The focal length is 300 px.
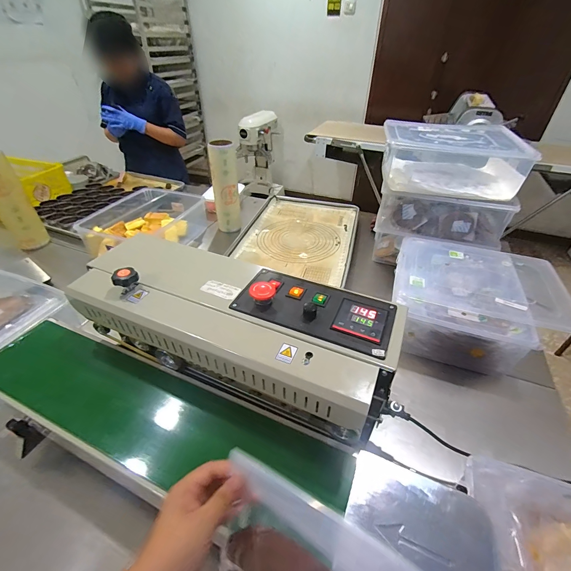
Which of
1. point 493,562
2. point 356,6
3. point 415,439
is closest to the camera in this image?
point 493,562

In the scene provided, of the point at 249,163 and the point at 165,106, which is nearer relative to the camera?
the point at 165,106

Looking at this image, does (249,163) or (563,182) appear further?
(249,163)

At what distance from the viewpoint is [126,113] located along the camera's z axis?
1.393 meters

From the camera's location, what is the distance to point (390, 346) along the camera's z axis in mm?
403

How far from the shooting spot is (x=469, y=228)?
0.855 m

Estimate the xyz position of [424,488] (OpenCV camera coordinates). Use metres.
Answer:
(0.174, 0.253, 0.378)

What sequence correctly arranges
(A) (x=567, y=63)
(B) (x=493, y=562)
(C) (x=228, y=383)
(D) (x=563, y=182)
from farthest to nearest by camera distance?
(A) (x=567, y=63), (D) (x=563, y=182), (C) (x=228, y=383), (B) (x=493, y=562)

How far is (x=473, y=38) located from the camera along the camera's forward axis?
1.978m

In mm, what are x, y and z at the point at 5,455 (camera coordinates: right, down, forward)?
(-486, 296, 527)

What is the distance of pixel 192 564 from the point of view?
0.830 feet

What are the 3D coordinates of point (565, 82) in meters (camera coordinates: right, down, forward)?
(1.759, -1.275, 1.902)

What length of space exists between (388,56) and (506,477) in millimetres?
2708

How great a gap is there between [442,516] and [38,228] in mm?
1310

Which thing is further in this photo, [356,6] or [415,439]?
[356,6]

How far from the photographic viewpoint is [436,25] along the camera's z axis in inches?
79.06

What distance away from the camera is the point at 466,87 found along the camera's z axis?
2.133 meters

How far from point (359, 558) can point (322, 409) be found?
0.146 m

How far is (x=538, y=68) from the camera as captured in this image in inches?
76.19

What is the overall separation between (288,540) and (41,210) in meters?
1.424

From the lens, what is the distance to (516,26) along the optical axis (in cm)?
187.2

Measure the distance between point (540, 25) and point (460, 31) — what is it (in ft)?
1.427

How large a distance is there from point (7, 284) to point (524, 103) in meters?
2.934
